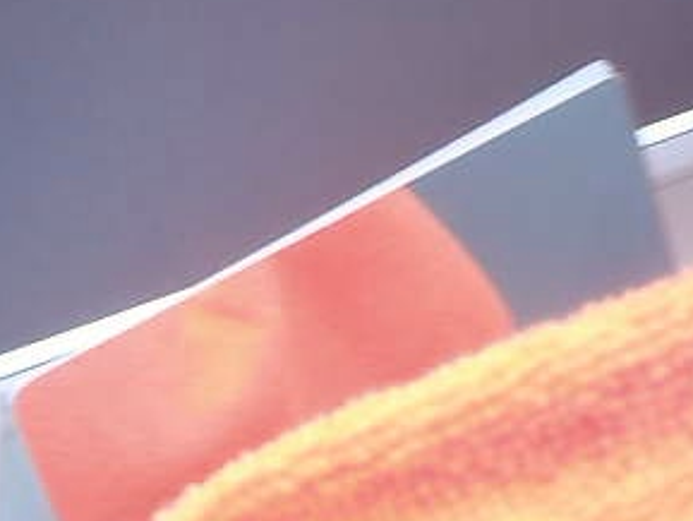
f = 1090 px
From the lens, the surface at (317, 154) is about 0.575 metres away.
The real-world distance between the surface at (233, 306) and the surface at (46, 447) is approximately 0.050 metres.
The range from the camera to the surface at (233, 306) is 0.240 metres.
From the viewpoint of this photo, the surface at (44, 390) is 0.221 metres away.
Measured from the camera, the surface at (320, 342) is 0.250 metres away.
